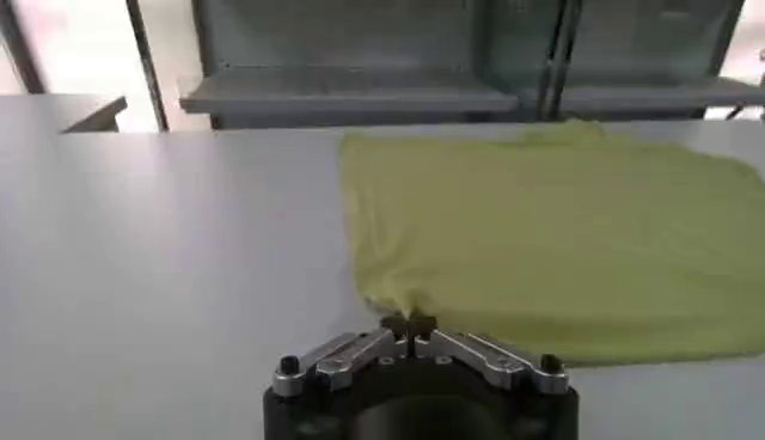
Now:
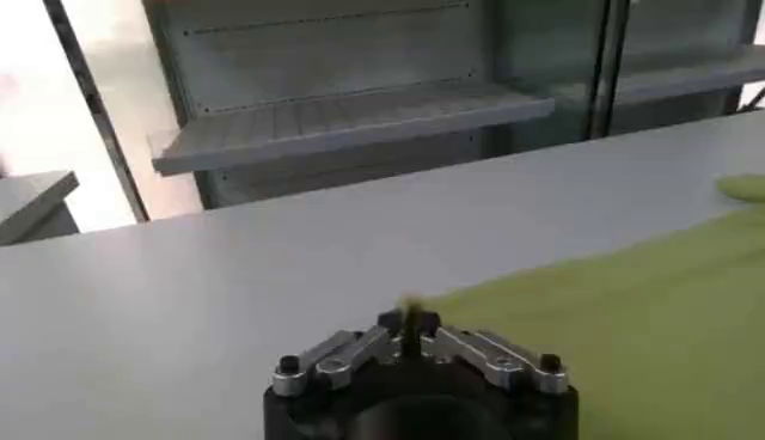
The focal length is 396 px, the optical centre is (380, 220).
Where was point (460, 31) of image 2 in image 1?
[456, 29]
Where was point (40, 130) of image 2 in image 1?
[85, 64]
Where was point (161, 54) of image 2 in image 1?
[196, 13]
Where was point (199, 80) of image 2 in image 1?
[225, 39]
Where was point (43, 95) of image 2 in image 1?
[92, 33]
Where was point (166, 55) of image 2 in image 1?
[201, 14]
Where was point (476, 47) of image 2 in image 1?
[468, 44]
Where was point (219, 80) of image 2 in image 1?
[242, 42]
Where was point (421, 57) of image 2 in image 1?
[419, 47]
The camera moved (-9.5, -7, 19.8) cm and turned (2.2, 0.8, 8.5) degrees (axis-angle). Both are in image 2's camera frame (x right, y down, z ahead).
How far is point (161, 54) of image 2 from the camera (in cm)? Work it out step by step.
Match in image 1: (196, 13)
Lens distortion: small
With the camera's turn undone = (196, 13) rotated by (-2.2, -0.8, -8.5) degrees = (165, 60)
Disparity in y = 60 - 54 = 6 px, too small to triangulate
Estimated depth ≈ 99.4 cm
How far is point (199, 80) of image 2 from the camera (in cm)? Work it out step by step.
Match in image 1: (225, 39)
Lens distortion: small
With the camera's turn undone = (225, 39) rotated by (-2.2, -0.8, -8.5) degrees = (197, 81)
Disparity in x = 197 - 199 = -2 px, too small to triangulate
Estimated depth ≈ 107.2 cm
